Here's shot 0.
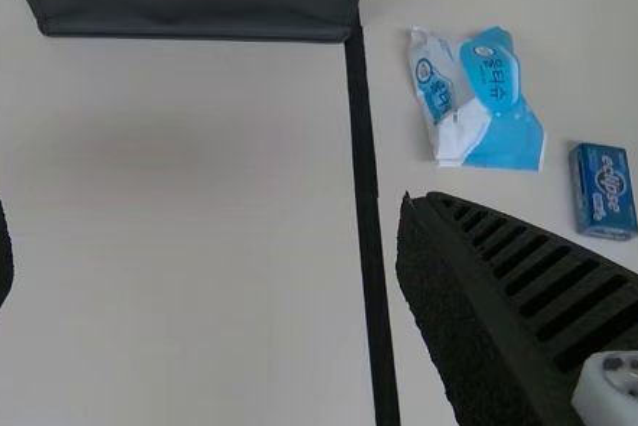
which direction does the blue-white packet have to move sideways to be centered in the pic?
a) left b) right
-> a) left
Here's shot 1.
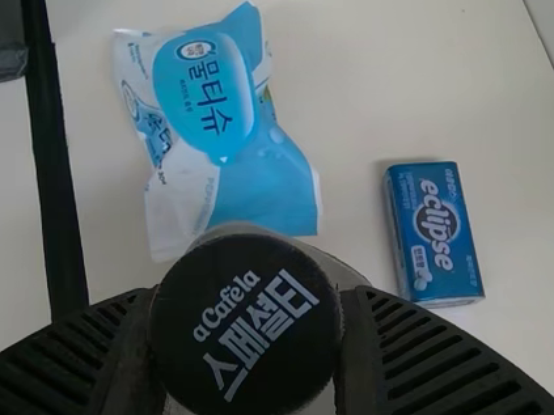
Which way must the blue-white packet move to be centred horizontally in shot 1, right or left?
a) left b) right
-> b) right
